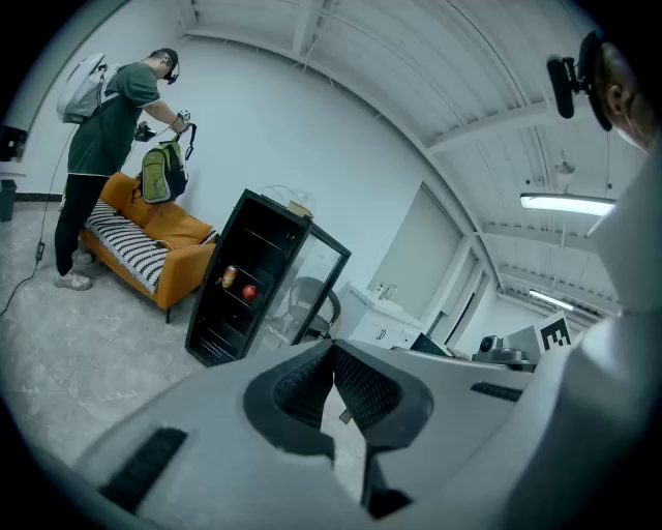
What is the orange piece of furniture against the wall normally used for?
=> Sitting on
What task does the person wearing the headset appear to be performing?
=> Handling a bag above the sofa
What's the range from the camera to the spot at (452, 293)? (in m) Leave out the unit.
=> 2.84
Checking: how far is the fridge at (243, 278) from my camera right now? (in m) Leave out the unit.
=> 0.82
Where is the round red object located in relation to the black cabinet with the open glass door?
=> The round red object is inside the black cabinet, on a shelf.
